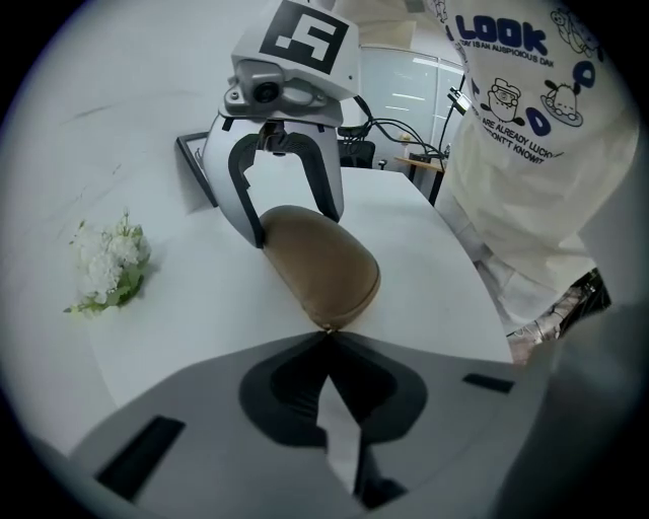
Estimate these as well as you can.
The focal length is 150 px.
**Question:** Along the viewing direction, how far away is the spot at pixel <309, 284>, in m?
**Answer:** around 0.104 m

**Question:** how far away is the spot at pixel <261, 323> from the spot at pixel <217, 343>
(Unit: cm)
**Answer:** around 4.3 cm

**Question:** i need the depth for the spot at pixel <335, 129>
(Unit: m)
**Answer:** around 0.117 m

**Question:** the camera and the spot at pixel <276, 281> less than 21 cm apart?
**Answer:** yep

